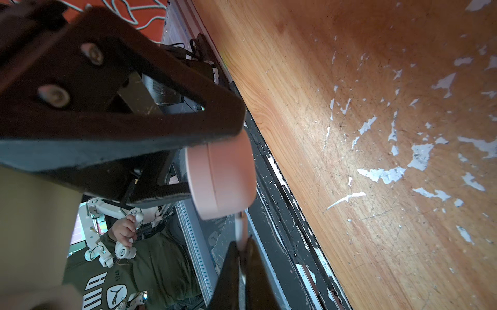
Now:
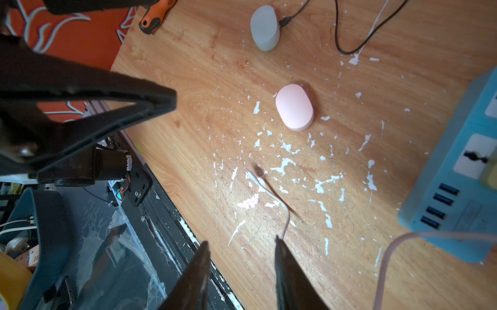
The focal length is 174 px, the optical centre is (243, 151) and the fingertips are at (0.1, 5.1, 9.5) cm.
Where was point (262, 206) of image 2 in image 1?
[406, 189]
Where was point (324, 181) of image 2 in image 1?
out of view
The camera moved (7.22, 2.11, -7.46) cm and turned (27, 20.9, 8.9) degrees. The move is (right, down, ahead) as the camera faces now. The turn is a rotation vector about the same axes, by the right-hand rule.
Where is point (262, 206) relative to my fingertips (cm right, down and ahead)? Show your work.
Same point in image 1: (406, 189)
Lens distortion: small
With the camera's turn undone = (406, 189) rotated by (-27, -20.9, -8.9) degrees = (340, 247)
Disparity in x = 340 - 262 = 78 px
Pixels from centre = 340 - 243 = 97 px
Depth = (focal length × move right - pixels from centre × move ahead) / disparity = (174 × 7.22 - 97 × (-7.46)) / 78 = (1256.28 - (-723.62)) / 78 = 1979.9 / 78 = 25.4 cm
Right of the camera ≈ 2.8 cm
Down from the camera ≈ 7.6 cm
Offset = (right, down, depth) - fingertips = (2.8, 7.6, 25.4) - (0.1, 5.1, 9.5) = (2.7, 2.5, 15.9) cm
Between the fingers? no
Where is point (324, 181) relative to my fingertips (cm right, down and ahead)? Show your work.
Same point in image 1: out of view, so can't triangulate
Estimated depth ≈ 22.3 cm
Right of the camera = (x - centre x) × depth / focal length = (324 - 243) × 22.3 / 174 = 10.4 cm
Down from the camera = (y - centre y) × depth / focal length = (181 - 151) × 22.3 / 174 = 3.8 cm
Offset = (right, down, depth) - fingertips = (10.4, 3.8, 22.3) - (0.1, 5.1, 9.5) = (10.3, -1.3, 12.8) cm
Between the fingers? no
